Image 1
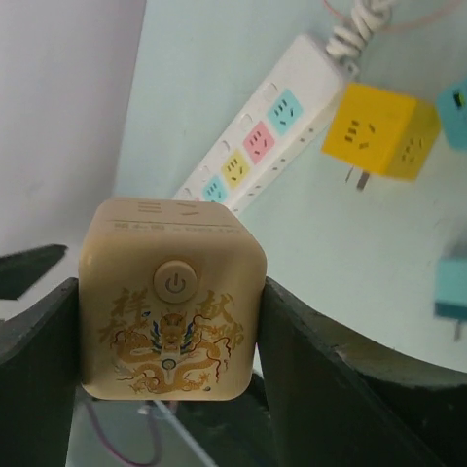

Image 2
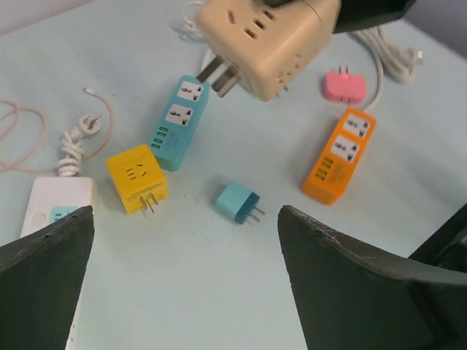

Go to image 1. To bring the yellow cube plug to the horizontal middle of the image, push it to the left.
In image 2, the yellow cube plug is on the left.
